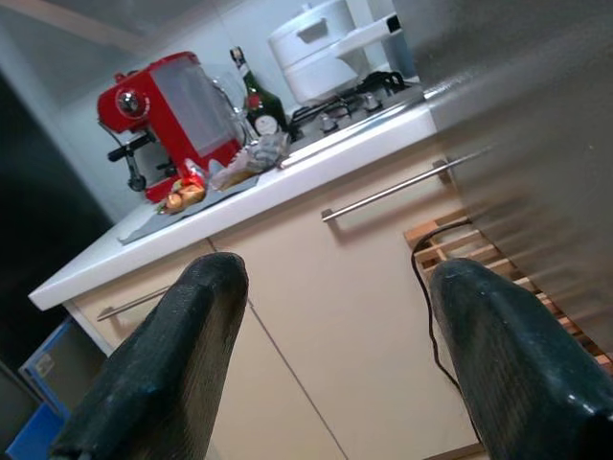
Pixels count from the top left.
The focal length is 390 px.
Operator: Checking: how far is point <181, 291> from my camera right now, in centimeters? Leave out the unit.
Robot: 7.6
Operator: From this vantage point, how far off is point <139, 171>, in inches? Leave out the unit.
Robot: 41.0
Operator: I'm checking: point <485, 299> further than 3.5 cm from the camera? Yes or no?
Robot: Yes.
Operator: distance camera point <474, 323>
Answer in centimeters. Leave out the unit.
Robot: 8.0
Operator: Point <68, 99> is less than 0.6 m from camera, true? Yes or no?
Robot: No.
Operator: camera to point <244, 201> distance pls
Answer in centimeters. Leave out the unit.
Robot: 59.8
